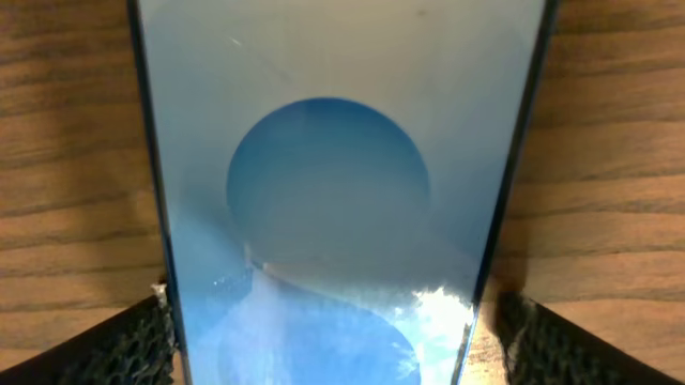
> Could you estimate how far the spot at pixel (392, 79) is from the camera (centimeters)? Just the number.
7.0
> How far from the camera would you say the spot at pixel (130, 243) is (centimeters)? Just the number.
8.9
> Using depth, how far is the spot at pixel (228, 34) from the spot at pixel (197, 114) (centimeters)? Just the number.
1.7
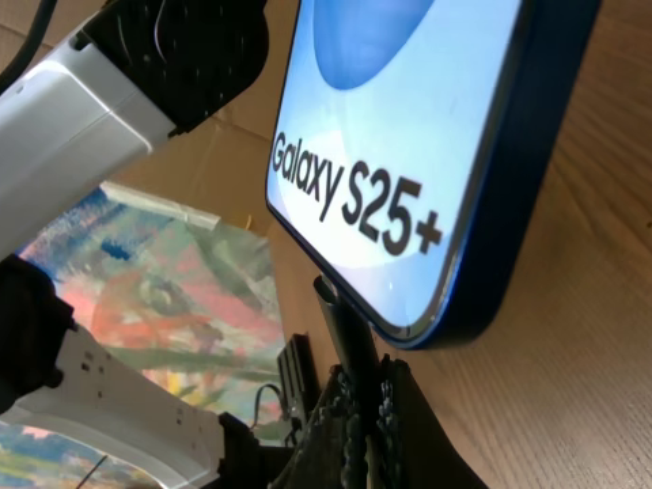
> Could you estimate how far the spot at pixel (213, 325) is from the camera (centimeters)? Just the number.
119.5
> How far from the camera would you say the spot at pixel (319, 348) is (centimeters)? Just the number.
63.8
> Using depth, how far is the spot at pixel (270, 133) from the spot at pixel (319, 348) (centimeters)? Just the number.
46.2
